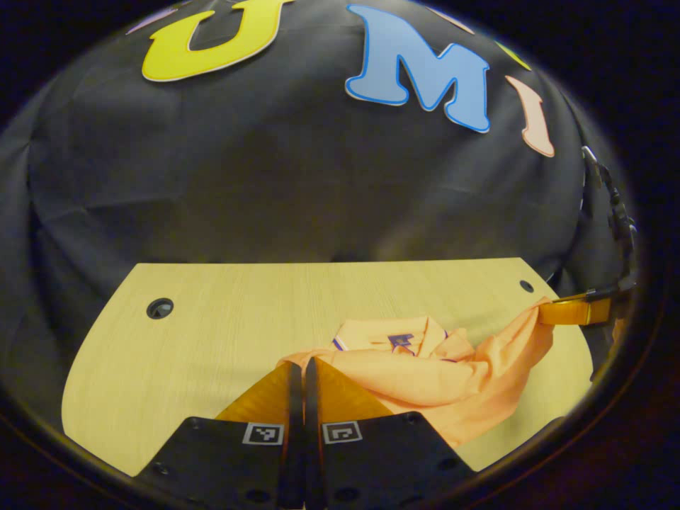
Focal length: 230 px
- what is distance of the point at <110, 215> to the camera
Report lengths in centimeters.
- Around 32 cm
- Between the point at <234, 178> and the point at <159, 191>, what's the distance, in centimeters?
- Around 17 cm
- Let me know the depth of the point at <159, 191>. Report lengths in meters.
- Around 0.34 m
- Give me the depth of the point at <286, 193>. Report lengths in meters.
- Around 0.42 m
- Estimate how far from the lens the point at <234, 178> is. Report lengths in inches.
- Around 15 in
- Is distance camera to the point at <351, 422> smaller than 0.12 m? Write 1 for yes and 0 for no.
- 1
